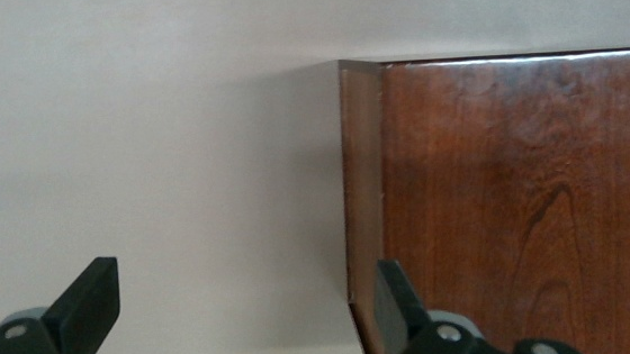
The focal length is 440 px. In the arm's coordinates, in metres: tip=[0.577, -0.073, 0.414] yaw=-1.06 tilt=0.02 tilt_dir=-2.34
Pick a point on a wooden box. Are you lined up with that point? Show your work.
Wooden box: at (486, 164)
Going straight down, the gripper lands at: (264, 131)
Error right in the picture ≈ 0.195 m
Error up in the picture ≈ -0.004 m
Picture right, in the arm's axes = (cos(yaw), sin(yaw)) = (cos(-1.06), sin(-1.06)) = (0.489, -0.872)
Picture up, in the arm's axes = (-sin(yaw), cos(yaw)) = (0.872, 0.489)
Move = error right · picture right + error up · picture up = 0.195 · (0.489, -0.872) + (-0.004) · (0.872, 0.489) = (0.092, -0.172) m
New position = tip + move = (0.577, -0.073) + (0.092, -0.172) = (0.669, -0.245) m
Distance to move = √(0.092² + (-0.172)²) = 0.195 m
Lined up (within 0.02 m)? 0.195 ≥ 0.02, so no
